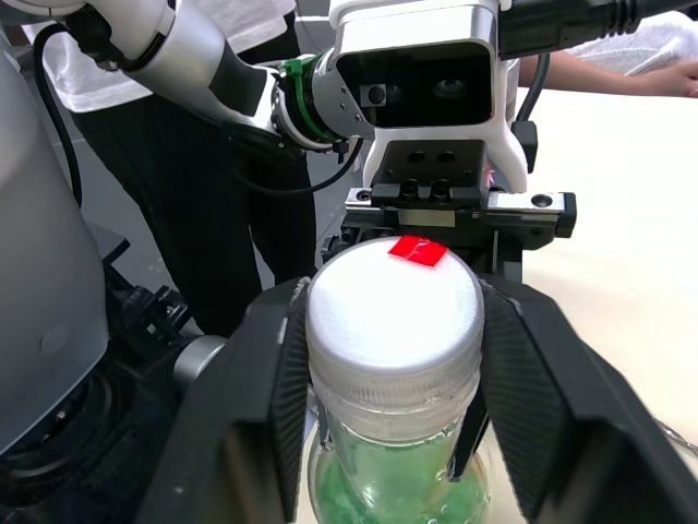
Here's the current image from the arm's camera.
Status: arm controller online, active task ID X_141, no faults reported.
Q1. What's the range from the camera to the spot at (252, 79)? Give it in m.
A1. About 0.306 meters from the camera.

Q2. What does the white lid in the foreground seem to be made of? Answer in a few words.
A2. Plastic

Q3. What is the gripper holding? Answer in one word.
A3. Bottle

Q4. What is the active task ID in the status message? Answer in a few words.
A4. X_141

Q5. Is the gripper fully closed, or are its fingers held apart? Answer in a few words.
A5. Held apart, partly open

